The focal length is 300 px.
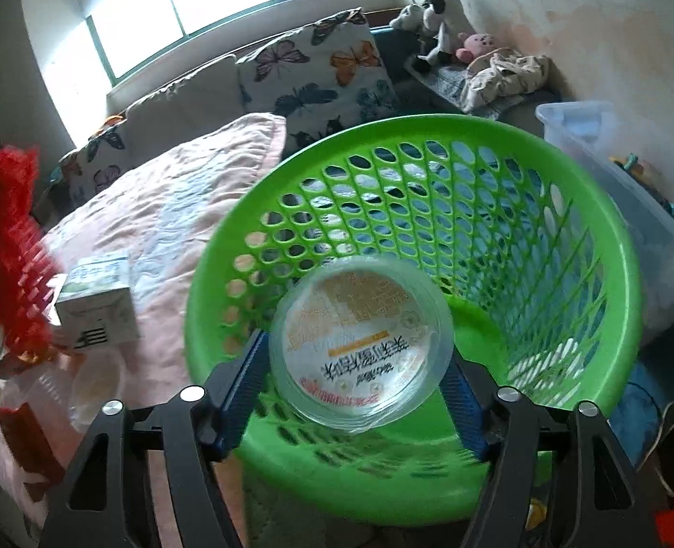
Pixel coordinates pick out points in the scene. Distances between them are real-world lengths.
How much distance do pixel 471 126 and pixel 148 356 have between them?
12.05 inches

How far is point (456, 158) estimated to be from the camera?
0.219 meters

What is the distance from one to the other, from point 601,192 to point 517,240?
0.336ft

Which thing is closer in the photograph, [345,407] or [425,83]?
[345,407]

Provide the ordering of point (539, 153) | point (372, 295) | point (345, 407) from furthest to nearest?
point (539, 153) → point (372, 295) → point (345, 407)

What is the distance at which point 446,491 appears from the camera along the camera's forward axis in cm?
7.5

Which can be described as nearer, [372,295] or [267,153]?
[372,295]

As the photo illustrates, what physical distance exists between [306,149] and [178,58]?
193.3cm

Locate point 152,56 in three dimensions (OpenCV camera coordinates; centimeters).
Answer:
(-131.3, -147.0, 133.1)

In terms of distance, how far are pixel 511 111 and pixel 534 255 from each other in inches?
24.83

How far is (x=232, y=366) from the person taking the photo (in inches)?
3.63

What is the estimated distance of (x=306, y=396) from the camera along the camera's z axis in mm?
94

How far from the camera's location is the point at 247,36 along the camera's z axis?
1.311 metres

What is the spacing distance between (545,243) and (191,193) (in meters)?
0.386

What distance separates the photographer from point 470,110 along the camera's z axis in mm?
689

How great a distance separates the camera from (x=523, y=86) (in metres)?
0.542

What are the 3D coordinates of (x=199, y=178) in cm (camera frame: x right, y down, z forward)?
(-19.2, -12.9, 36.3)

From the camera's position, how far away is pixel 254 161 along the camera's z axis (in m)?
0.340

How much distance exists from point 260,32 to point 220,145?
1.559 m

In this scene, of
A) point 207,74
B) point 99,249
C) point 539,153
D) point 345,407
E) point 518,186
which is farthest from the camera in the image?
point 207,74

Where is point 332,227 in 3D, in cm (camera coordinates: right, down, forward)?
(-0.5, -4.4, 27.5)

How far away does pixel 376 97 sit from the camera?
3.238ft
